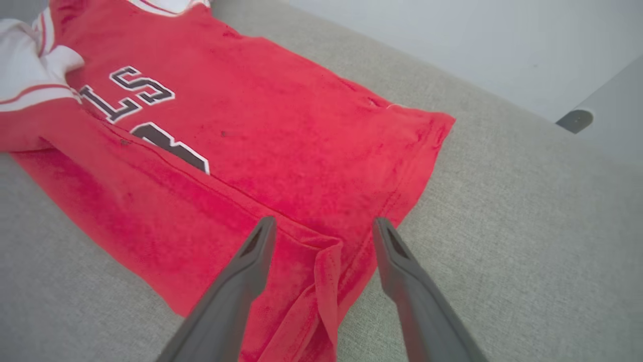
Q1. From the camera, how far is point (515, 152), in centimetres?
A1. 23.4 cm

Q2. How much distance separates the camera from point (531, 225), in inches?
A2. 8.0 in

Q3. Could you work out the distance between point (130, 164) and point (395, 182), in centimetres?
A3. 20.2 cm

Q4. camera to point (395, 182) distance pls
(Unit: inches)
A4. 7.6 in

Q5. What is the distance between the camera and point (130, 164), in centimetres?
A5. 18.4 cm

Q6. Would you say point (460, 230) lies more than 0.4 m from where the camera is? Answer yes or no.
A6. No

